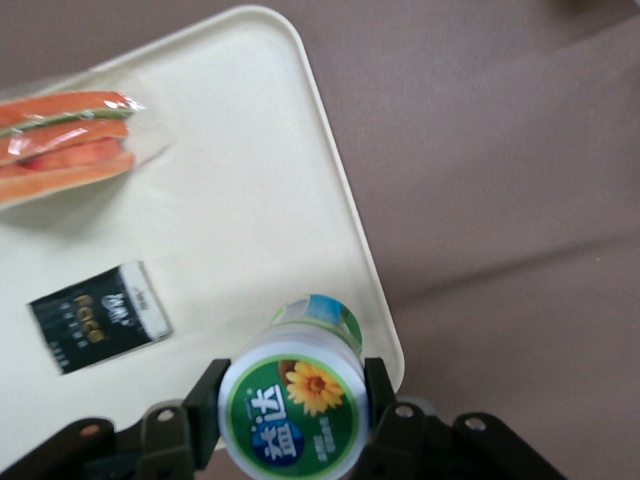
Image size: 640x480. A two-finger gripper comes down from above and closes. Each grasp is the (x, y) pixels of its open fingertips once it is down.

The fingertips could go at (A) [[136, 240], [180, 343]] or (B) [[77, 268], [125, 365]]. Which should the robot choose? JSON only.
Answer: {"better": "B", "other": "slips"}

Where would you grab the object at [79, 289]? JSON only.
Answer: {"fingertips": [[84, 263], [130, 364]]}

